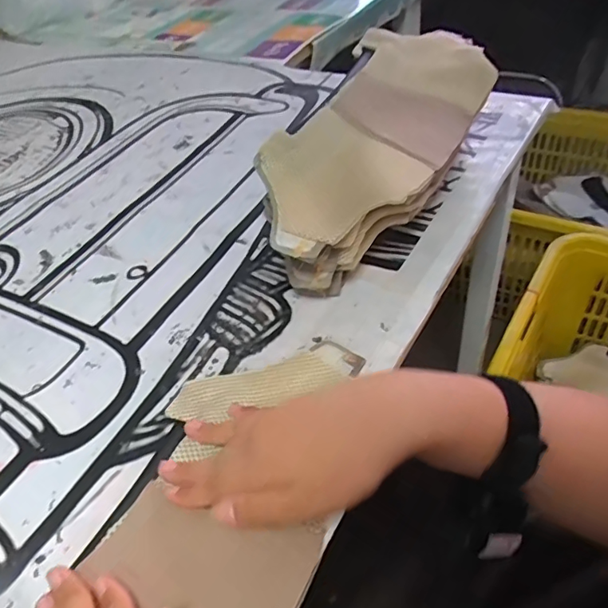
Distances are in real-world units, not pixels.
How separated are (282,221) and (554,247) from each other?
741 millimetres

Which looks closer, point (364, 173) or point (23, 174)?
point (364, 173)

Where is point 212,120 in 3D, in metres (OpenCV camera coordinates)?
(-0.125, -0.251, 0.702)

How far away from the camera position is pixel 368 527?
1.387ft

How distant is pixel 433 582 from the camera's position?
1.292 ft

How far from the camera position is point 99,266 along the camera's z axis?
1.714ft

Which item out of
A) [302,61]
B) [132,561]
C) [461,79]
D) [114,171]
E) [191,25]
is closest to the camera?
[132,561]

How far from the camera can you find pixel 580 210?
1.132m

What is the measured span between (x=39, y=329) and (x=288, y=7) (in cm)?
74.9

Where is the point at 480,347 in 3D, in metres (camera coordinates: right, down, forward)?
(0.315, 0.078, 0.918)

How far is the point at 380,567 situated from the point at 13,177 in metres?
0.634

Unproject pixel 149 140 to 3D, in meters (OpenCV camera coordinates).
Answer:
(-0.208, -0.220, 0.692)

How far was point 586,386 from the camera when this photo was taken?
3.495ft

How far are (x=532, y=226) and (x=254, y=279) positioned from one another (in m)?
0.747

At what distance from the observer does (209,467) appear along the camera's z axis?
1.049ft

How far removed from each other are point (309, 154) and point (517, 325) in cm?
62.4

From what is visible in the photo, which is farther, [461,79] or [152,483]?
[461,79]

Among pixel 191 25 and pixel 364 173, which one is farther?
pixel 191 25

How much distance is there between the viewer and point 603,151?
115.7cm

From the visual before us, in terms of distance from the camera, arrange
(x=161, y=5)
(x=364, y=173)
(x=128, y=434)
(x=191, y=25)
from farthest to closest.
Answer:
1. (x=161, y=5)
2. (x=191, y=25)
3. (x=364, y=173)
4. (x=128, y=434)

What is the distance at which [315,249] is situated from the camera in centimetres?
39.7

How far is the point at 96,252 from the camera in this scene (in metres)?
0.540

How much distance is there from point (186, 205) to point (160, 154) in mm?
133
